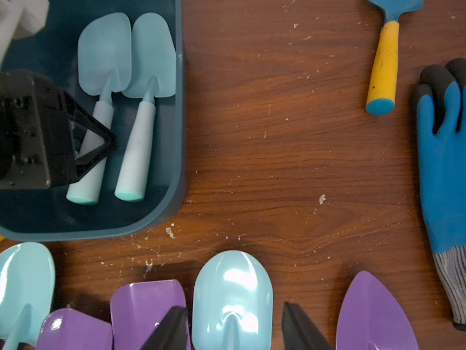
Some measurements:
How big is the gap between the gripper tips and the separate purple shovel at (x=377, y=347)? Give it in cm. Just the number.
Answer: 18.6
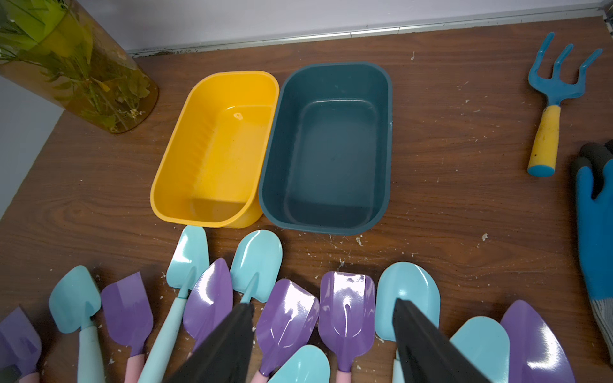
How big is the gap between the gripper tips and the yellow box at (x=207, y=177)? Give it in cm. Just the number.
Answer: 36.1
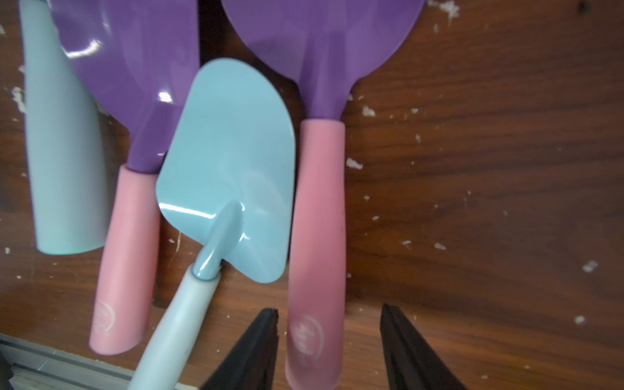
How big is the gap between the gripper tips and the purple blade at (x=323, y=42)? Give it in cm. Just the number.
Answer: 10.6
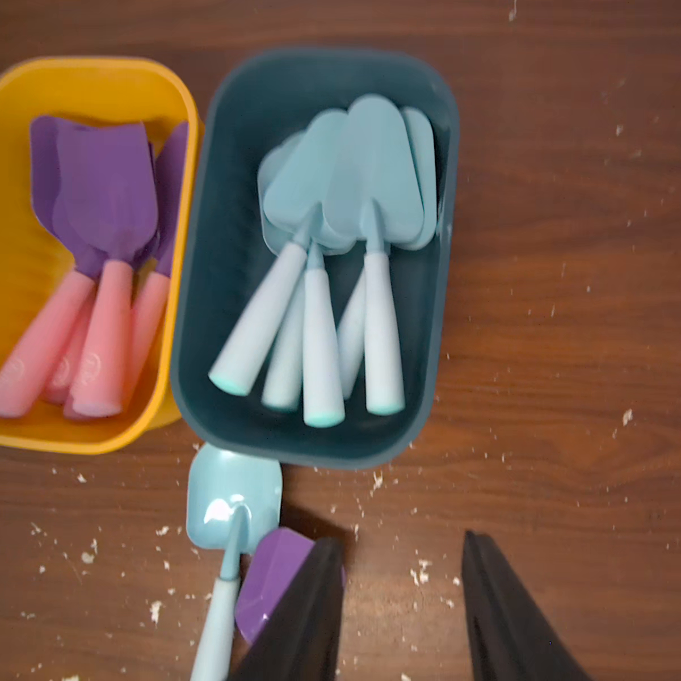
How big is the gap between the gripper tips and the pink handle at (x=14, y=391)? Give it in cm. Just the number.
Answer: 29.9
